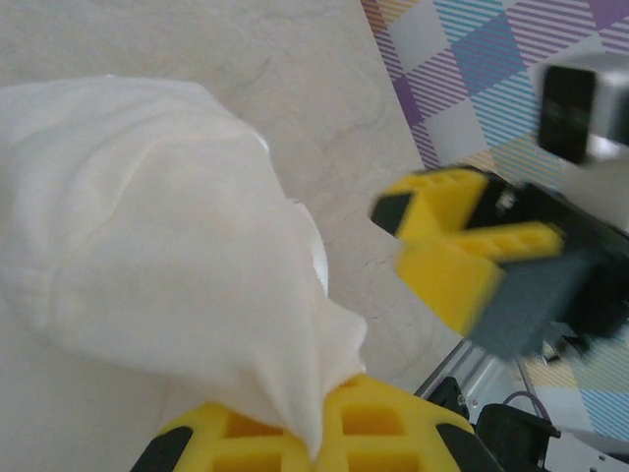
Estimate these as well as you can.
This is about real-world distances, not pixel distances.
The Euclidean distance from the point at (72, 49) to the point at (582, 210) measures 38.3 centimetres.
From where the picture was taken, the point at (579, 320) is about 16.2 centimetres away.
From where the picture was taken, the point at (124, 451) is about 27.8 centimetres away.
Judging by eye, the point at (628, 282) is 15.1 centimetres from the camera.
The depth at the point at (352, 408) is 7.0 centimetres.
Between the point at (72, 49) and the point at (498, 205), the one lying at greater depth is the point at (72, 49).
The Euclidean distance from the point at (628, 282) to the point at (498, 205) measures 7.5 centimetres.
